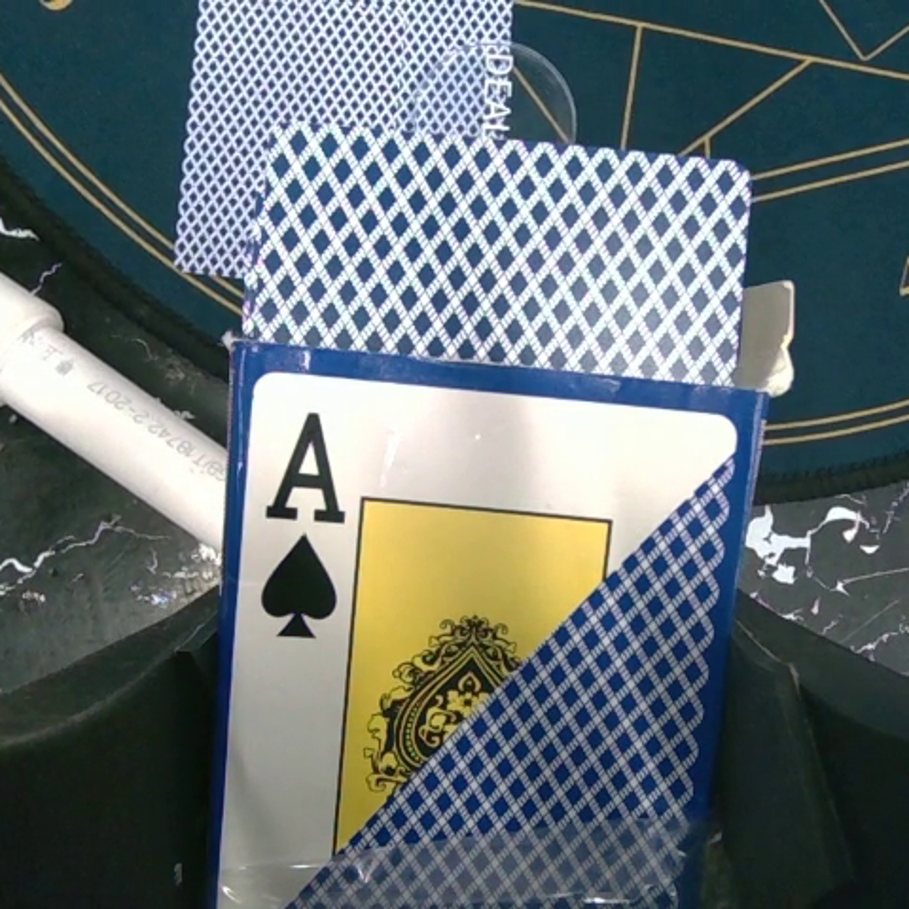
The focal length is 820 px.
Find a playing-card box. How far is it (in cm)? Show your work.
Pixel: (485, 512)
Endpoints: (224, 623), (722, 661)
Size in the image = √((722 − 224)² + (661 − 623)²) = 499 px
Actual size ≈ 6.2 cm
Distance = focal length × actual size ÷ size in the image = 820 × 6.2 ÷ 499 = 10.2 cm
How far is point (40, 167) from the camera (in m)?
0.244
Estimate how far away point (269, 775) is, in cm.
10.1
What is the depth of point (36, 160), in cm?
24.4
